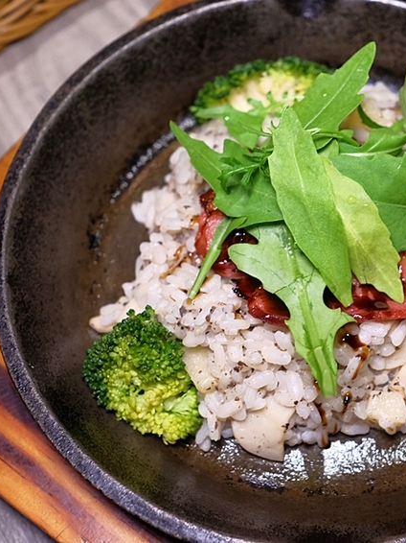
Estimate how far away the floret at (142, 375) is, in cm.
24.0
